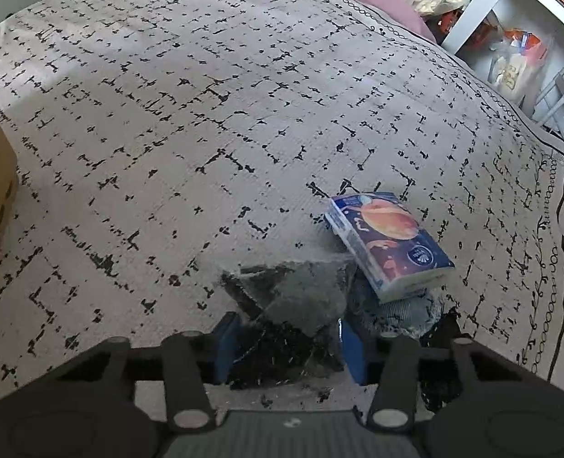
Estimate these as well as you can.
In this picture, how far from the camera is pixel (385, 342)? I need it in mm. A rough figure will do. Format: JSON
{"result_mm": 99}

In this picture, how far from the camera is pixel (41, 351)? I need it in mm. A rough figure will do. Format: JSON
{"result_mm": 138}

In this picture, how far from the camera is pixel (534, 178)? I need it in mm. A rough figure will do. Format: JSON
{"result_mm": 358}

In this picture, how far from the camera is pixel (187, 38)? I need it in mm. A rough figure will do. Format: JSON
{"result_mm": 307}

